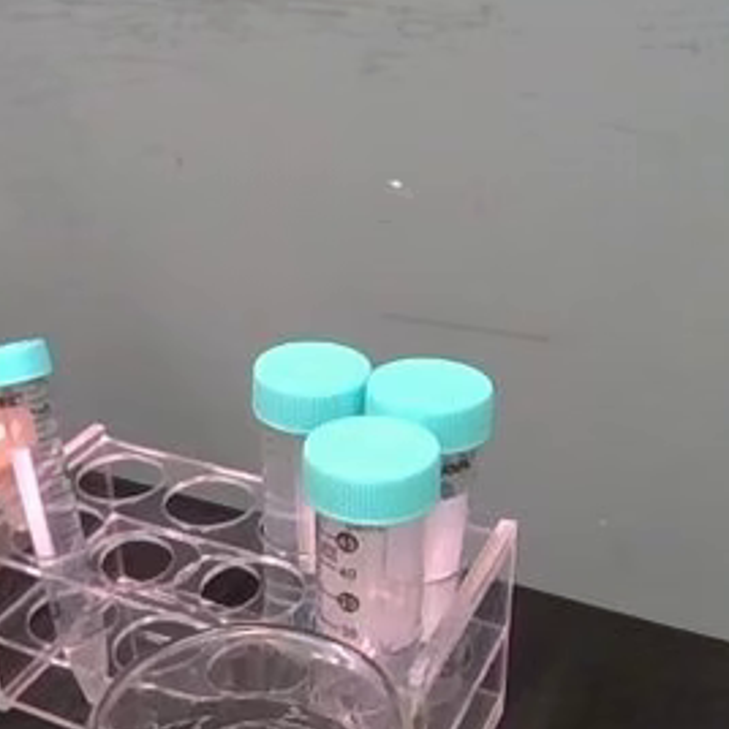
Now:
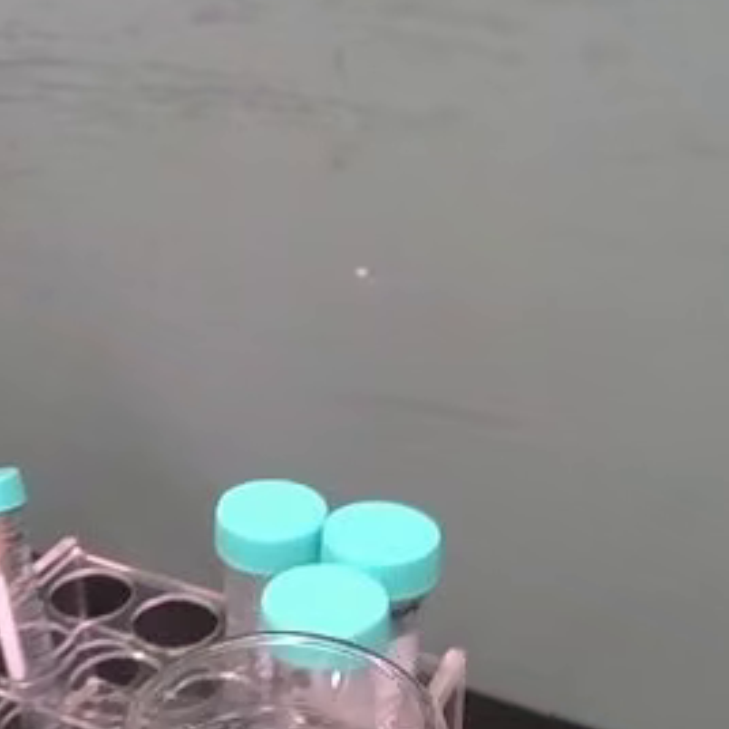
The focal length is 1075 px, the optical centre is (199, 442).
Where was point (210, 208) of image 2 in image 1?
[238, 123]
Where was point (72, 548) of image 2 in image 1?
[100, 434]
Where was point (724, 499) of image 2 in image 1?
out of view
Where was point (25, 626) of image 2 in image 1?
[53, 508]
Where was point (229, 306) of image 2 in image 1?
[258, 225]
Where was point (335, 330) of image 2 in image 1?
[368, 247]
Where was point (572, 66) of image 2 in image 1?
out of view
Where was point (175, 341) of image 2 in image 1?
[202, 265]
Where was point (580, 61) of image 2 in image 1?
out of view
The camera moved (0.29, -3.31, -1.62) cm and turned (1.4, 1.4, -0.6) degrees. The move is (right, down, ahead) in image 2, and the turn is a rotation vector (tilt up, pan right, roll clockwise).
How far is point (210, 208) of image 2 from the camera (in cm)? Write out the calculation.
Match in image 1: (238, 123)
Lens distortion: small
Corrected for the turn = (238, 123) rotated by (-1.4, -1.4, 0.6) degrees = (215, 152)
Disparity in y = 152 − 208 = -56 px
Pixels from centre = 152 − 442 = -290 px
Depth = (focal length × move down − pixels from centre × move ahead) / disparity = (1075 × (-3.31) − (-290) × (-1.62)) / (-56) = (-3558.25 − 469.8) / (-56) = -4028.05 / (-56) = 71.9 cm
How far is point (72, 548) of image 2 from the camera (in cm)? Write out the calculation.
Match in image 1: (100, 434)
Lens distortion: small
Corrected for the turn = (100, 434) rotated by (-1.4, -1.4, 0.6) degrees = (73, 459)
Disparity in y = 459 − 548 = -89 px
Pixels from centre = 459 − 442 = 17 px
Depth = (focal length × move down − pixels from centre × move ahead) / disparity = (1075 × (-3.31) − 17 × (-1.62)) / (-89) = (-3558.25 − (-27.54)) / (-89) = -3530.71 / (-89) = 39.7 cm
